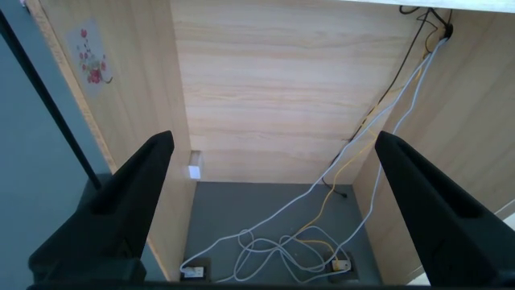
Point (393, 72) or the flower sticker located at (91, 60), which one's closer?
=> That would be the flower sticker located at (91, 60).
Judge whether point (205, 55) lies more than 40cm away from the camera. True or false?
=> True
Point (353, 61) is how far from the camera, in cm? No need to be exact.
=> 80cm from the camera.
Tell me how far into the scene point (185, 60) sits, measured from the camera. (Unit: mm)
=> 769mm or so.
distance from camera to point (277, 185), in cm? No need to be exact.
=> 119cm, roughly.
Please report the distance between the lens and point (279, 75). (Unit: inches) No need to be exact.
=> It's roughly 32in from the lens.
